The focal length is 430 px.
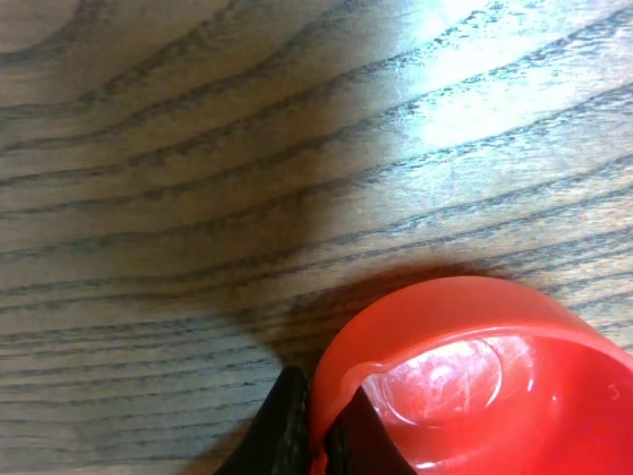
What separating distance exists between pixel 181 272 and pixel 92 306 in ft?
0.073

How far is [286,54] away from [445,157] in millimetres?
35

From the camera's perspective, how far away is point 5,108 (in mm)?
82

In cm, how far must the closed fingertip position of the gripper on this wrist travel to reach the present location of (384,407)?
1.7

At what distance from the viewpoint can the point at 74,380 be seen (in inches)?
4.04

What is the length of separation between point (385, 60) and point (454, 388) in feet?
0.240

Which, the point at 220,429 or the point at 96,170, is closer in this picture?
the point at 96,170

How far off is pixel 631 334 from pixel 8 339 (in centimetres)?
14.3

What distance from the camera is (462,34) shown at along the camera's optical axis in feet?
0.248

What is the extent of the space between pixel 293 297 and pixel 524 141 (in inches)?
2.22

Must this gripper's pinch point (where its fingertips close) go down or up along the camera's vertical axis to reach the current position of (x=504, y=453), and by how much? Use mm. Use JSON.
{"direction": "down", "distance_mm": 20}

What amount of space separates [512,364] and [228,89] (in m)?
0.084

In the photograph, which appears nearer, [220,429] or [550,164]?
[550,164]

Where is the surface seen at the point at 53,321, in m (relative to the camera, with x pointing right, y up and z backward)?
(-0.059, -0.019, -0.097)

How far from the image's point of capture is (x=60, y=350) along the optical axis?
3.93 inches

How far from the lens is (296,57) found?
0.077 meters

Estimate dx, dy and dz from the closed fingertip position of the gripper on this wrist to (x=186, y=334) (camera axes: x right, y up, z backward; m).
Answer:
(-0.031, 0.012, -0.002)

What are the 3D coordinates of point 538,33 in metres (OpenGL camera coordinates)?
(0.040, 0.036, -0.075)

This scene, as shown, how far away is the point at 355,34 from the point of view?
76 mm

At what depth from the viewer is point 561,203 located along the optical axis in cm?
8.5

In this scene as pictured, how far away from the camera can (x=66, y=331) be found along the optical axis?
98 mm

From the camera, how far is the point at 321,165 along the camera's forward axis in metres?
0.084

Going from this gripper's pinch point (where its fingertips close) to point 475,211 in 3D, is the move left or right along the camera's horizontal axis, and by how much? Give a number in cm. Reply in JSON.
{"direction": "right", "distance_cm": 3.1}

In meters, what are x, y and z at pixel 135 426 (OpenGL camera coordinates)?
(-0.045, -0.047, -0.107)
